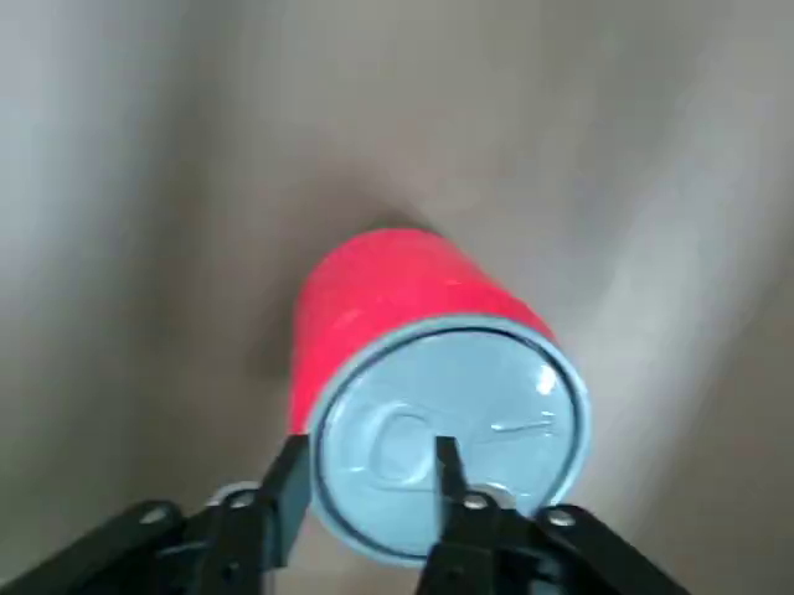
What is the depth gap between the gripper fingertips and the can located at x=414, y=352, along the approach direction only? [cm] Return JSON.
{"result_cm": 9.3}
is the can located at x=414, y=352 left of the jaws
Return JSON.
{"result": false}
